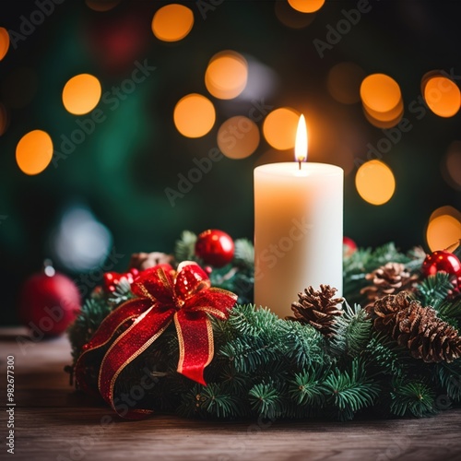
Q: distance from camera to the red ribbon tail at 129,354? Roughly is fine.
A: around 32 inches
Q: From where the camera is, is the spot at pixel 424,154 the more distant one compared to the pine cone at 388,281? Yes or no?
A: yes
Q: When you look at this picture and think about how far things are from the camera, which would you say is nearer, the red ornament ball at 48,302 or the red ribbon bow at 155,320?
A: the red ribbon bow
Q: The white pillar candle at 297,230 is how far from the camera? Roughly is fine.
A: around 33 inches
